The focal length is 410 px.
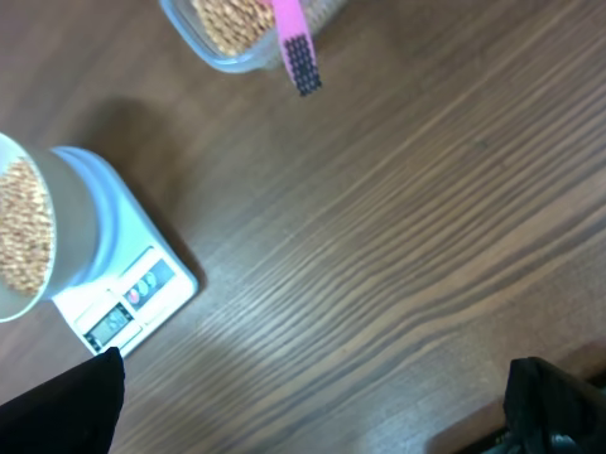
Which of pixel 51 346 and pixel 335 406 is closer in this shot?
pixel 335 406

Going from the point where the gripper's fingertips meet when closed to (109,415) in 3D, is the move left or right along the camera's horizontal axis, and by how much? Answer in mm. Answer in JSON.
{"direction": "left", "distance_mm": 46}

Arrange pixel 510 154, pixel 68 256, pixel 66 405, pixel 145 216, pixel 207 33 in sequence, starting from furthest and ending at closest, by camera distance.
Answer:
pixel 145 216, pixel 68 256, pixel 207 33, pixel 510 154, pixel 66 405

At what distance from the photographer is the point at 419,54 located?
31.7 cm

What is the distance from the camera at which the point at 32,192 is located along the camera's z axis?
1.337 feet

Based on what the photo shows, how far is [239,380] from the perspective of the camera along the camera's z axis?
0.40 metres

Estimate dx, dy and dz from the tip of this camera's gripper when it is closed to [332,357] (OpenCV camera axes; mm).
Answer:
(23, 82, 271)

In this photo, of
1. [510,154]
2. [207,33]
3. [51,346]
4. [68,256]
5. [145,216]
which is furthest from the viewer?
[51,346]

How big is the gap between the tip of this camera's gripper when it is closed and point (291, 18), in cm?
24.4

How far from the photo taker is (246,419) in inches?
15.91

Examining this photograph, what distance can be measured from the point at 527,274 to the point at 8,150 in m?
0.47

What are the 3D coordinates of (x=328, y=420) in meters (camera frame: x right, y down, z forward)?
(0.024, 0.178, 0.373)

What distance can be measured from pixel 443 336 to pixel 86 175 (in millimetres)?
354

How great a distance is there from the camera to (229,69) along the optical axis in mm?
302

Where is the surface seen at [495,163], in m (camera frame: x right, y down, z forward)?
(0.147, -0.049, 0.305)

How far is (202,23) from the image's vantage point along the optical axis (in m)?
0.33

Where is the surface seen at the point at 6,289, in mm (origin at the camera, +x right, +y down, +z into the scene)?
(-285, 60, 406)

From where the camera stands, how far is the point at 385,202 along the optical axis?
33.7cm

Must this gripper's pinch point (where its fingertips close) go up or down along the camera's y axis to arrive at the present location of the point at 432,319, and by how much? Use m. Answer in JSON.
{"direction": "down", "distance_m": 0.042}

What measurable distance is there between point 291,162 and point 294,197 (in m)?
0.03

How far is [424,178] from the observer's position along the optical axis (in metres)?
0.32

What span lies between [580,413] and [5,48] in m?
0.60

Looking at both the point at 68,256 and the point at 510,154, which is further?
the point at 68,256

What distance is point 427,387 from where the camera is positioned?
1.111 feet

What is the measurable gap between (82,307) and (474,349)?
38.4cm

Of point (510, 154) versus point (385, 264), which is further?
point (385, 264)

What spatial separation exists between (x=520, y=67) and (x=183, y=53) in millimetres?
294
